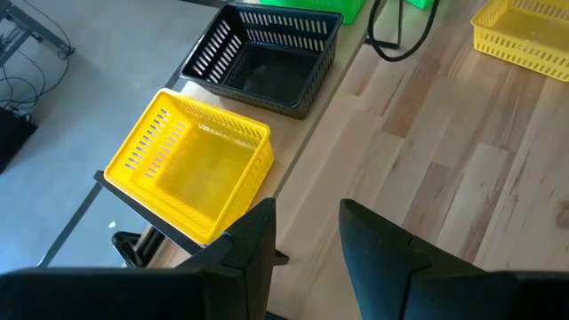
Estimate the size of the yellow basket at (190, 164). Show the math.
Actual span ≈ 12.0 cm
Opposite edges: (159, 215), (228, 111)
Span in pixels = √((228 − 159)² + (215 − 111)²) = 125 px
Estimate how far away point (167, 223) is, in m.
0.297
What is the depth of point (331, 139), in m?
0.456
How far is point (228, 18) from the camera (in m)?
0.369
